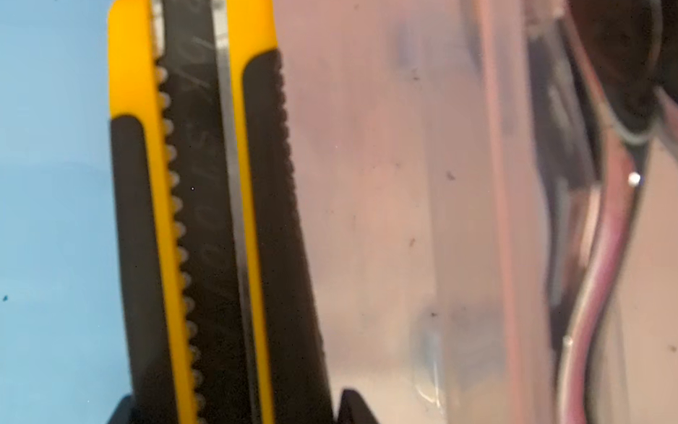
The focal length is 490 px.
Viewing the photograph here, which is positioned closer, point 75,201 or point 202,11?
point 202,11

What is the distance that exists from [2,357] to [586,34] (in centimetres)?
18.1

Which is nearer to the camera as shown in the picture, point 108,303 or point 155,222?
point 155,222

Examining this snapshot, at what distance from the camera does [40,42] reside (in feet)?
0.474

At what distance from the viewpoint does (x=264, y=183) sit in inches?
3.00

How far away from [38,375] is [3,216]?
5.3 centimetres

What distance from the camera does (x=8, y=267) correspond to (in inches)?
5.87

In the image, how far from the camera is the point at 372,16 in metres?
0.188

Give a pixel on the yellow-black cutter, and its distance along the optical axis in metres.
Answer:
(204, 164), 0.078 metres

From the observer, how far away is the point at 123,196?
7.2 centimetres

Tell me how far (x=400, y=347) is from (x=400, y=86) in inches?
3.74

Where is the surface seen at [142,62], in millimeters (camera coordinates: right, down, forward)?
(-32, -22, 72)

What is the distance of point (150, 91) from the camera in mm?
72

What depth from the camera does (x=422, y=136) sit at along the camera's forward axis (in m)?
0.200

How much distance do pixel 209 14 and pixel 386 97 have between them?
123 millimetres

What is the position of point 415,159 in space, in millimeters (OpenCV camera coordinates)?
(28, -20, 200)

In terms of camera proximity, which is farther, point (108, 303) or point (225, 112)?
point (108, 303)

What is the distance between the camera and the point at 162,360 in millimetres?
75
